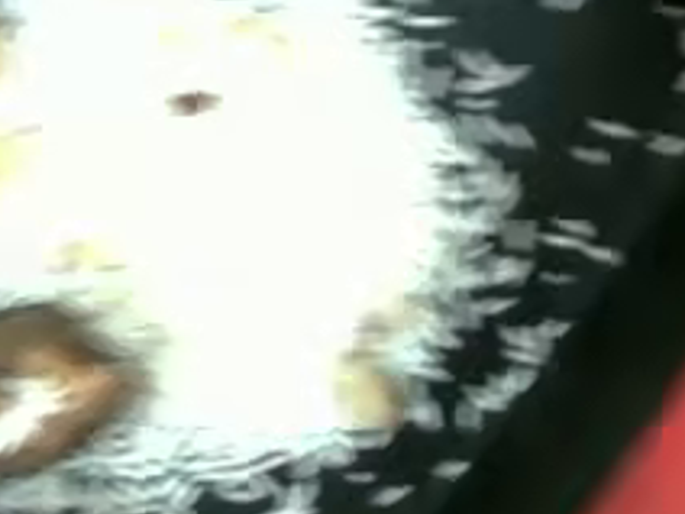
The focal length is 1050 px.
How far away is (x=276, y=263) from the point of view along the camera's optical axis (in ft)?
0.69

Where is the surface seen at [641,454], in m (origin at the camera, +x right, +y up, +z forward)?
(0.068, -0.045, 0.231)

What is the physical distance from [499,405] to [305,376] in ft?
0.14

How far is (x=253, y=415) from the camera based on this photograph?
0.718ft

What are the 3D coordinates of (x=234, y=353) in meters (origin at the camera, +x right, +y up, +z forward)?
(-0.021, -0.020, 0.215)

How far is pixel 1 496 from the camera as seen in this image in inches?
8.57

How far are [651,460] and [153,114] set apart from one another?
13.1 centimetres

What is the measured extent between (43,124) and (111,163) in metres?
0.01

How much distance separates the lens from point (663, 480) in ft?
0.76

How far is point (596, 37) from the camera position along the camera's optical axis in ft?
0.71

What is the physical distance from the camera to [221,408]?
8.58 inches

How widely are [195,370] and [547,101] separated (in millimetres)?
91

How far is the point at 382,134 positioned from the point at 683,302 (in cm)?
6.9

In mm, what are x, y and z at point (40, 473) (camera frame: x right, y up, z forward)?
(-60, -44, 218)

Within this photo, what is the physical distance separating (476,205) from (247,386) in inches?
2.37

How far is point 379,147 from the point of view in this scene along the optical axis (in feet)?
0.70

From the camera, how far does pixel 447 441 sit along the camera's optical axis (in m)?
0.23

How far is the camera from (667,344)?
200mm
